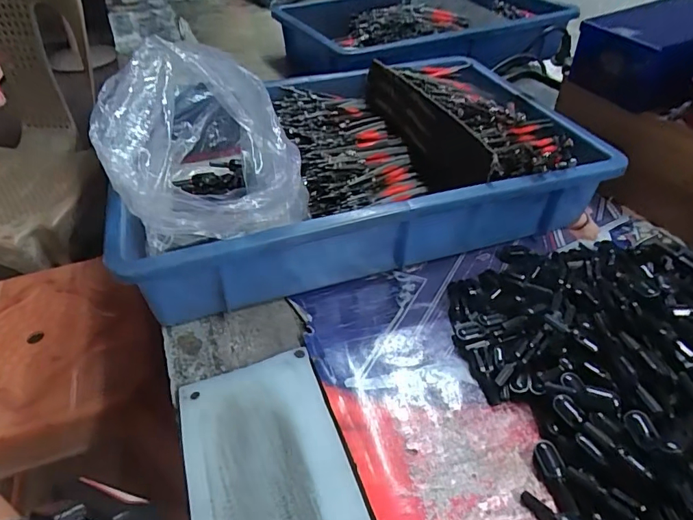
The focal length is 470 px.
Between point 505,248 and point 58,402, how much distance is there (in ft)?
1.698

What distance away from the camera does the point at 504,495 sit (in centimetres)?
27.9

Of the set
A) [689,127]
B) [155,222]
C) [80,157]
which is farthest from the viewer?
[80,157]

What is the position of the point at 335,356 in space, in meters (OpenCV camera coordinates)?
(-0.008, 0.072, 0.353)

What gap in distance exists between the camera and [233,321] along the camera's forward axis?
1.257ft

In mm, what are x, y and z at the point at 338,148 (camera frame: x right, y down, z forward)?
(-8, -109, 462)

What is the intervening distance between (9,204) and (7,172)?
180 mm

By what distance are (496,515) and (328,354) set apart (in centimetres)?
15.0

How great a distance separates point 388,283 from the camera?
16.38 inches

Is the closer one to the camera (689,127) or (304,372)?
(304,372)

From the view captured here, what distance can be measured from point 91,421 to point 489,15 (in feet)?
2.789

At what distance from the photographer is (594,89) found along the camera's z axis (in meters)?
0.465

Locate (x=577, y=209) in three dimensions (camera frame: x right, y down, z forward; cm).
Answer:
(22.1, -4.9, 45.1)

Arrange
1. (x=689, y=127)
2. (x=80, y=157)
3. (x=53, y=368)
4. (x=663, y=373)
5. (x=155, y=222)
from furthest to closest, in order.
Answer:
(x=80, y=157), (x=53, y=368), (x=689, y=127), (x=155, y=222), (x=663, y=373)

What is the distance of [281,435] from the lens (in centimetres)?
30.0

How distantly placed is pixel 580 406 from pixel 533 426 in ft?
0.115

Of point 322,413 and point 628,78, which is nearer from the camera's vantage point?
point 322,413

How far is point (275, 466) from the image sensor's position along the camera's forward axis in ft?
0.934

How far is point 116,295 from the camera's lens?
0.678 meters

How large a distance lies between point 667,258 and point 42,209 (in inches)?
40.59

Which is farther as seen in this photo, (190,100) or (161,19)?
(161,19)

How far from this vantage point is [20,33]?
1.051m

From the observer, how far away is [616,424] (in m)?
0.278
